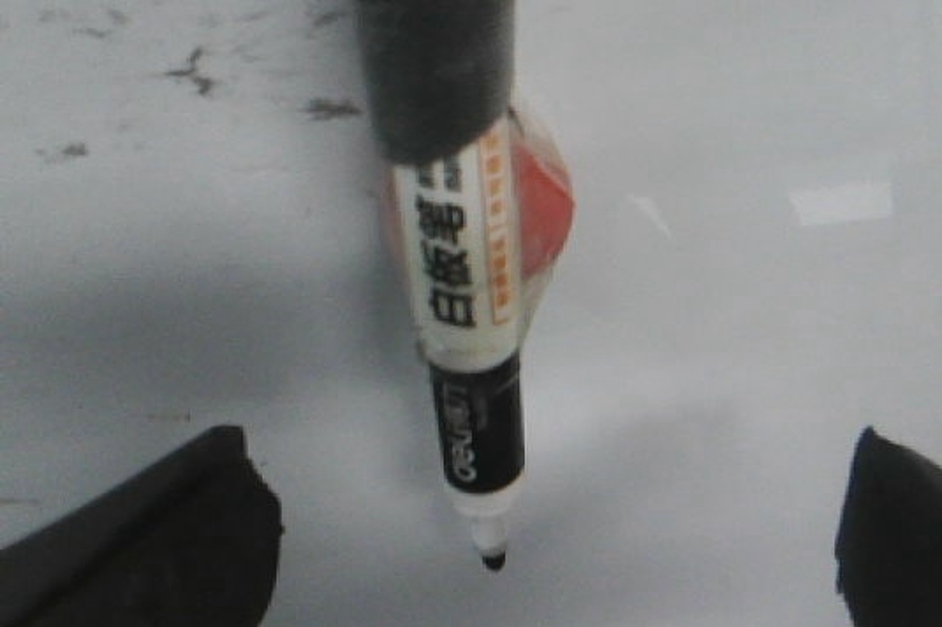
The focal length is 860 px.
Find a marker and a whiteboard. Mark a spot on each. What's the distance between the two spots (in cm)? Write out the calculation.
Marker: at (455, 201), depth ≈ 10.8 cm
Whiteboard: at (838, 131), depth ≈ 13.9 cm
Gap in the image plane ≈ 6.0 cm
Depth gap = 13.9 − 10.8 = 3.1 cm
Straight-line distance = √(gap in the image plane² + depth gap²) = √(6.0² + 3.1²) = 6.8 cm
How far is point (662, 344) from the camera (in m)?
0.17
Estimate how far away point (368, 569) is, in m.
0.21
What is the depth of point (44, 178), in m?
0.13
